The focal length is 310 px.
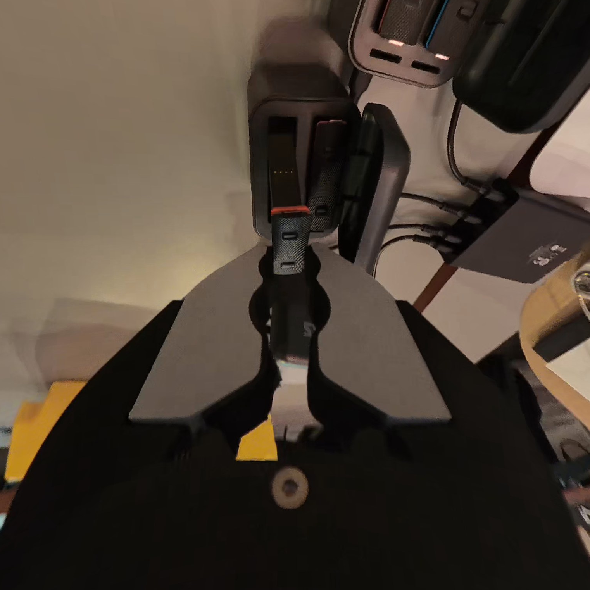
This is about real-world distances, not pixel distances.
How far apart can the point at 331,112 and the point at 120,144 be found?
125 mm

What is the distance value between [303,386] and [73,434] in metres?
0.44

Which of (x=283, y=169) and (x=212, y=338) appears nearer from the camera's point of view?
(x=212, y=338)

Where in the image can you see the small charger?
(296, 154)

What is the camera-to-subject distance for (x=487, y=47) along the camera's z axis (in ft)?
0.37

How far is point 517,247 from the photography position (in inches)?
9.54

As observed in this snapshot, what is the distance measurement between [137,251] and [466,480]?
242 millimetres

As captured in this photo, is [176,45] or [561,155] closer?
[176,45]

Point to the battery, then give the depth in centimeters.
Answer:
(290, 251), 12.3 centimeters

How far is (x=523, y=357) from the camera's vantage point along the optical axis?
7.548 feet

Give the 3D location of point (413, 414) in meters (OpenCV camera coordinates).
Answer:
(0.024, 0.024, 0.067)

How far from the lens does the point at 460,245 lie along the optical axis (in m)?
0.24

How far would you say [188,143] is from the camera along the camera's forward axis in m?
0.17

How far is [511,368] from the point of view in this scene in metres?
1.88

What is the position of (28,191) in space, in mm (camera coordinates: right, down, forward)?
(-166, -65, 185)

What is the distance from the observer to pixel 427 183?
8.48 inches

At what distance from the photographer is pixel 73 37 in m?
0.13

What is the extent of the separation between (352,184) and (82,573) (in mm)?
134

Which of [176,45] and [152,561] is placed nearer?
[152,561]
